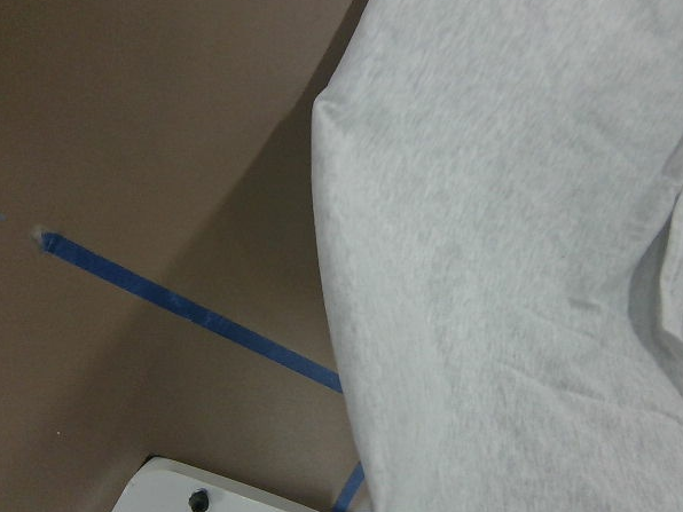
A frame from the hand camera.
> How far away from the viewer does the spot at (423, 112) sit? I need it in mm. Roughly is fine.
roughly 273 millimeters
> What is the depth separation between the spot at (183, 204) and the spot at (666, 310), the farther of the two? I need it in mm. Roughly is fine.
roughly 62 millimeters
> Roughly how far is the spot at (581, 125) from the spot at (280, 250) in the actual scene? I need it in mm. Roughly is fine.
roughly 182 millimeters
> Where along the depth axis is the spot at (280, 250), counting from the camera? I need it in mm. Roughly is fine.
roughly 282 millimeters
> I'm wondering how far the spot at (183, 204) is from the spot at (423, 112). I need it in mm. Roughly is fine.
roughly 130 millimeters
